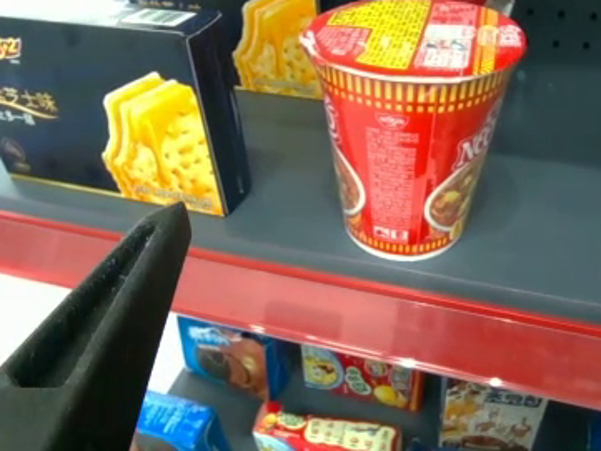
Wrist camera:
(1) What is the distance between the camera and the point at column 139, row 142?
Solution: Looks like 289 mm.
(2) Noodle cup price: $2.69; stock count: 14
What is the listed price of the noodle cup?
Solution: $2.69
(3) Is the point at column 207, row 393 further back in the scene than the point at column 60, row 245? Write 1 for yes and 0 for no.
Solution: 1
(4) The point at column 2, row 327 and the point at column 528, row 400: which one is nearer to the camera?
Solution: Pretty sure it's the point at column 528, row 400.
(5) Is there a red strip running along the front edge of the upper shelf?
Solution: Yes, a red strip runs along the front edge of the upper shelf.
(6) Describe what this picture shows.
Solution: A dark gripper finger reaches in front of grey store shelves with red edging, holding a red noodle cup, dark cracker boxes and smaller packaged snacks below.
(7) Where along the depth axis is the black biscuit box located at column 99, row 107, counting from the camera?
Solution: 286 mm from the camera.
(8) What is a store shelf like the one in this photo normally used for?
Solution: It is normally used for displaying and storing products for sale.
